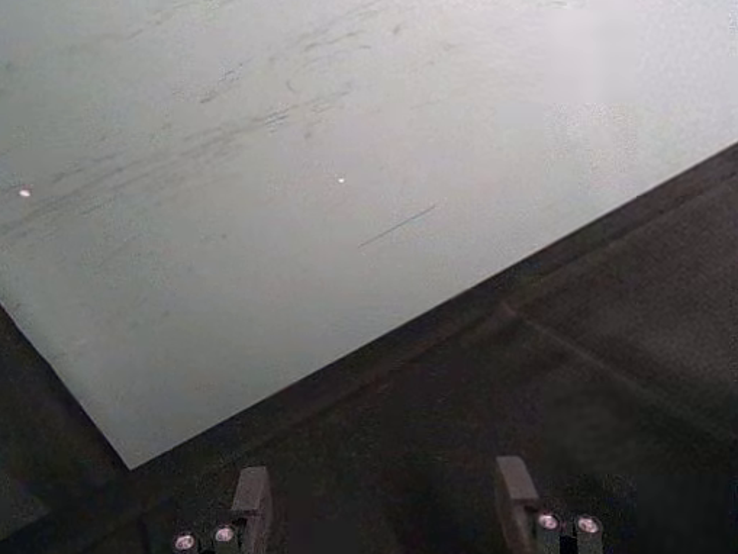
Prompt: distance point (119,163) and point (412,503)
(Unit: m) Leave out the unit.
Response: 0.498

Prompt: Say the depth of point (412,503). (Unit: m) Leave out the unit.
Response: 0.310

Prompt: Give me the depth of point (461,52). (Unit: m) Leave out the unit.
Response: 0.716

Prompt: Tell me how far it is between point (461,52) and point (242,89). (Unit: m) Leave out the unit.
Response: 0.281

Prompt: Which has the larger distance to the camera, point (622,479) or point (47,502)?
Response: point (47,502)

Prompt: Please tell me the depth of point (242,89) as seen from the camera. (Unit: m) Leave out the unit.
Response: 0.640

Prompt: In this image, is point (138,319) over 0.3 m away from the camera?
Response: Yes.

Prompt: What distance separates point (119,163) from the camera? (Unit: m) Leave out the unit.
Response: 0.622

